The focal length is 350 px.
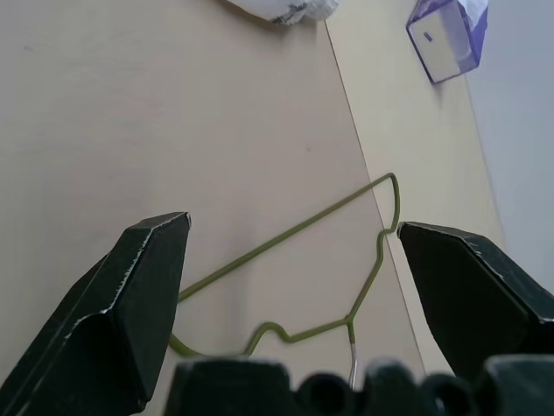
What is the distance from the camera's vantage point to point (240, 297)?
17.8 centimetres

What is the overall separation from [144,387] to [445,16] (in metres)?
0.493

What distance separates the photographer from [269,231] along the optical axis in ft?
0.669

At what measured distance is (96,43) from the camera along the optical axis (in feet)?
0.492

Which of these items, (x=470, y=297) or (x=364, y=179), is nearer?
(x=470, y=297)

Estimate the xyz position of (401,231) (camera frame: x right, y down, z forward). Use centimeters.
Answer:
(3.7, 0.7, 10.3)

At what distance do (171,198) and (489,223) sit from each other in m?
0.583

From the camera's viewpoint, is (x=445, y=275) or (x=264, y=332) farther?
(x=264, y=332)

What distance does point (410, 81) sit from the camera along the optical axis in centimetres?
42.7

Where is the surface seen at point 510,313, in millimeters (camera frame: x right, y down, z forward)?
(41, 19, 61)

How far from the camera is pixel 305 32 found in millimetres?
275

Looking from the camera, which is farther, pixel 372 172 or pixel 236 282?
pixel 372 172

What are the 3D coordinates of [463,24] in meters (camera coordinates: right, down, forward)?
(0.224, -0.220, 0.415)

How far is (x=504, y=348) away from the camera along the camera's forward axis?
6.2 centimetres

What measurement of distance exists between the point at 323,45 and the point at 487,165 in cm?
46.3

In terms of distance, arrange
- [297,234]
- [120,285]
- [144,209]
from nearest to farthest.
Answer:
1. [120,285]
2. [144,209]
3. [297,234]

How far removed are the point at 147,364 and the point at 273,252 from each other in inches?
5.44

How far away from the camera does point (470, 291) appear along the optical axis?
7.0 cm

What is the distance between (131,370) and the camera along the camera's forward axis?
62 mm

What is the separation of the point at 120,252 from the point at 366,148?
28.0cm

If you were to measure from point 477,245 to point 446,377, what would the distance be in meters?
0.030

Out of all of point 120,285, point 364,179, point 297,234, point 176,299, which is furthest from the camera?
point 364,179

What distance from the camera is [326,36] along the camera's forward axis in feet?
0.978
